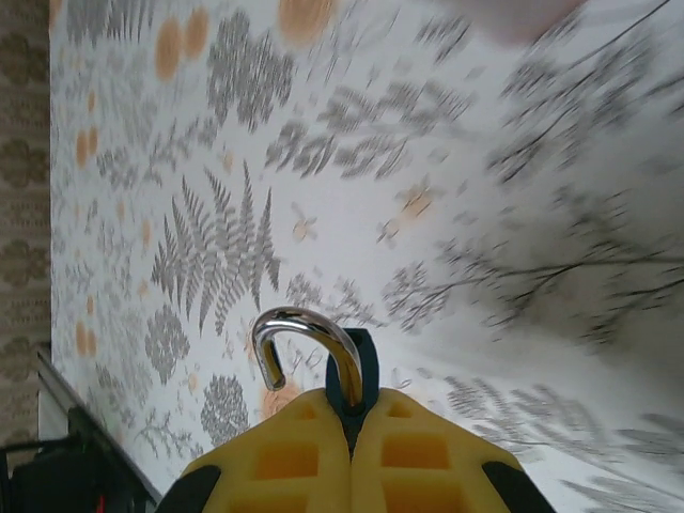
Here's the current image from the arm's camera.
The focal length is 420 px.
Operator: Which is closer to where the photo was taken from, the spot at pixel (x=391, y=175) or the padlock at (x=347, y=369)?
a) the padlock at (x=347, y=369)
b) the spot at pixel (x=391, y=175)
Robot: a
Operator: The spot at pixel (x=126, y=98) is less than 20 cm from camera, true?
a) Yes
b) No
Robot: b
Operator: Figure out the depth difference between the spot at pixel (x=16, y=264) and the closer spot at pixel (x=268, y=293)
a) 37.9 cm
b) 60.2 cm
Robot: a
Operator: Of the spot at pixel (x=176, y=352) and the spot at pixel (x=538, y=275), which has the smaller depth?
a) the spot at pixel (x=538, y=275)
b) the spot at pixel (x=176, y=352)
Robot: a
